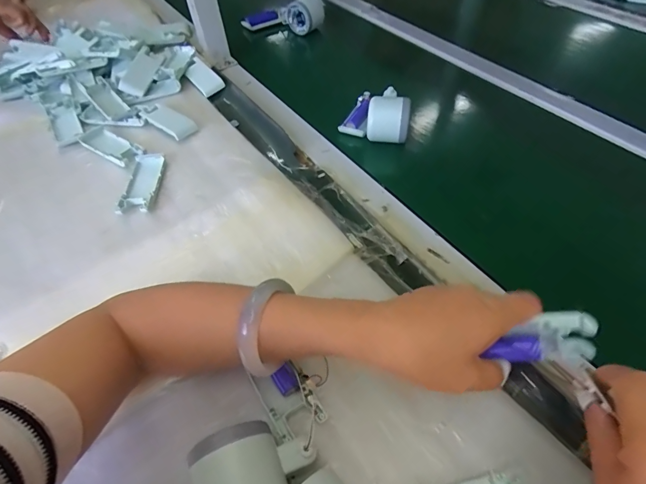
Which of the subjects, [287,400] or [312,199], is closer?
[287,400]

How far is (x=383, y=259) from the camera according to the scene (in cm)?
39.4

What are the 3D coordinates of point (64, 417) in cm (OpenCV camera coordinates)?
(-14.4, 9.8, 20.8)

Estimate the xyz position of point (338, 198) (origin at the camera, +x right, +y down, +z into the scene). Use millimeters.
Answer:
(19, -53, 456)

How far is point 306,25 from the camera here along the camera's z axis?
29.03 inches

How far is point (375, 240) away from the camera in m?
0.413

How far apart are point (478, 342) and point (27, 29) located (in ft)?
3.213

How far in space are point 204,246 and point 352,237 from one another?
16.2cm

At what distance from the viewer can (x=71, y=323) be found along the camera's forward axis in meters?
0.279

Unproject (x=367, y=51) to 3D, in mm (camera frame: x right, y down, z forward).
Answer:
(191, -810, 1589)

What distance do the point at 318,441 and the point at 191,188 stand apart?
0.334 metres

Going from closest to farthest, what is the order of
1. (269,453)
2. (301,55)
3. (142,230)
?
(269,453) < (142,230) < (301,55)

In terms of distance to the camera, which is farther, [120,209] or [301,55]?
[301,55]

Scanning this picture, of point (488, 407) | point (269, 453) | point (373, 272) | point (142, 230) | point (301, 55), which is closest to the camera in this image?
point (269, 453)

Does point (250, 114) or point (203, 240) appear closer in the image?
point (203, 240)

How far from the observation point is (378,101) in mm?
487

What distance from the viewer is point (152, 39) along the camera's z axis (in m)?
0.725

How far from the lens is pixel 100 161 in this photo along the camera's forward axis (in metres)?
0.513

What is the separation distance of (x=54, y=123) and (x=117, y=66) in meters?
0.146

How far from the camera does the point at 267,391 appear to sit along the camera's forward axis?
30.3cm

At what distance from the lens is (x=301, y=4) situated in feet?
2.394

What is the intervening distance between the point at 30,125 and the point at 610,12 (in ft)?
3.527

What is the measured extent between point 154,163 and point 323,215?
0.246 metres
